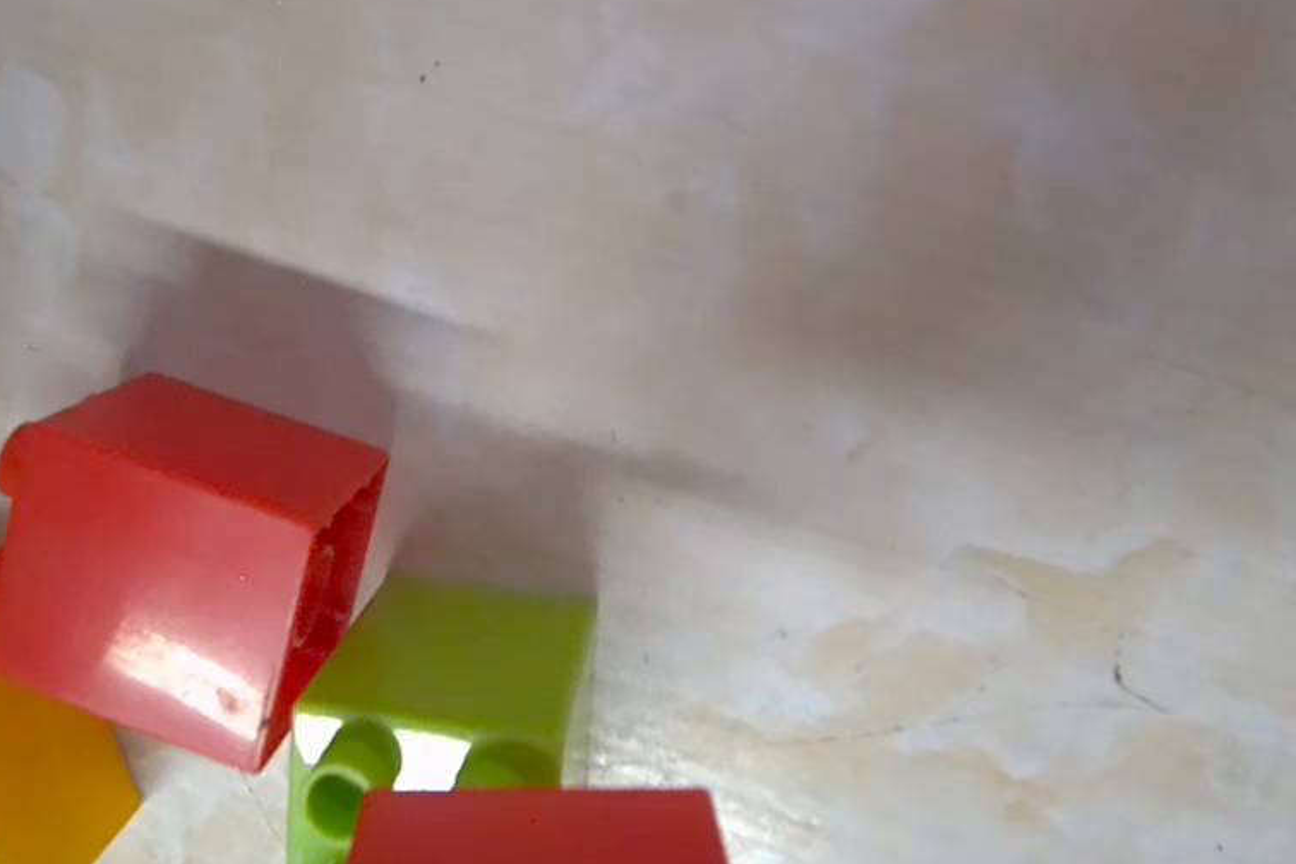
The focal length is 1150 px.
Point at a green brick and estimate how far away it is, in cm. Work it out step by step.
Location: (439, 698)
Edge pixels: (296, 731), (567, 761)
Size in pixels = √((567 - 296)² + (761 - 731)²) = 273 px
Physical size ≈ 3.2 cm
Depth = focal length × physical size / size in pixels = 1150 × 3.2 / 273 = 13.5 cm
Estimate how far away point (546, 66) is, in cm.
15.8
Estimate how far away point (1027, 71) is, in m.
0.149
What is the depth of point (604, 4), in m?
0.156
